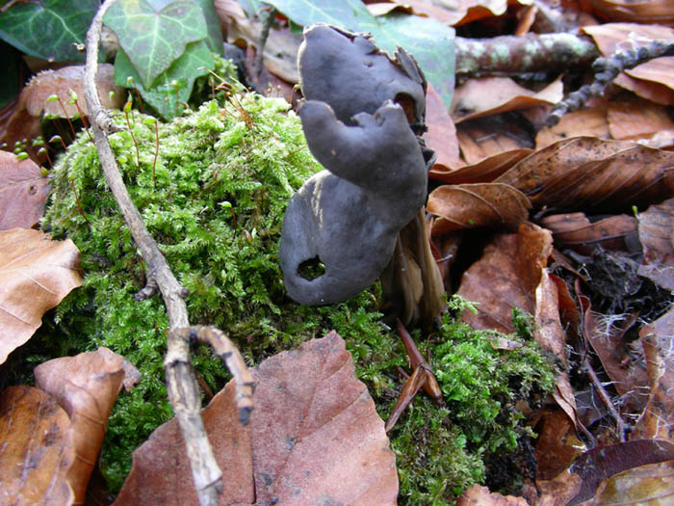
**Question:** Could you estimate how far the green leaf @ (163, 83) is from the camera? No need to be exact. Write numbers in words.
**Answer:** Twenty centimetres.

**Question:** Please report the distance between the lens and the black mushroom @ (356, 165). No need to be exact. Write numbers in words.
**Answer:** Eleven centimetres.

